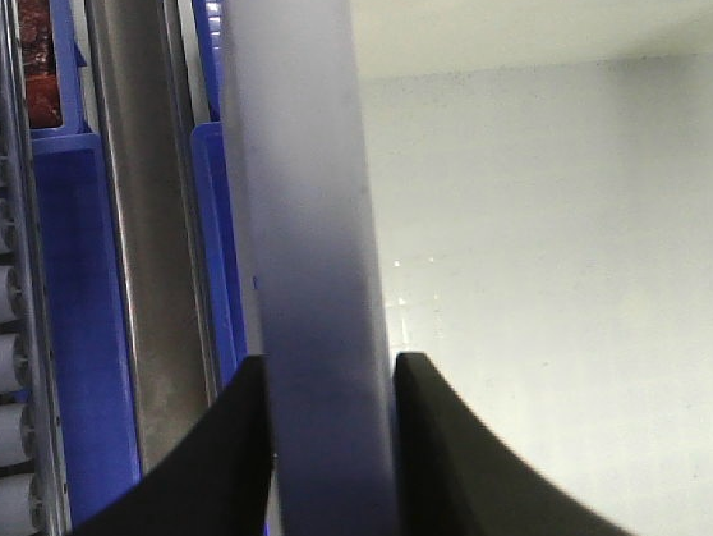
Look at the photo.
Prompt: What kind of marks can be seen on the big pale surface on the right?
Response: small scattered specks

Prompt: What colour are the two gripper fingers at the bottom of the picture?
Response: black

Prompt: Can you tell how far the bin wall at <314, 218> is from the camera?
Response: 8.2 centimetres

Prompt: Estimate depth: the spot at pixel <35, 334>.
Response: 33.2 centimetres

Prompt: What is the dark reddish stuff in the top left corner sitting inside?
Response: a blue plastic container

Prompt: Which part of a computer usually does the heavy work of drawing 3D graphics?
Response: the graphics card (GPU)

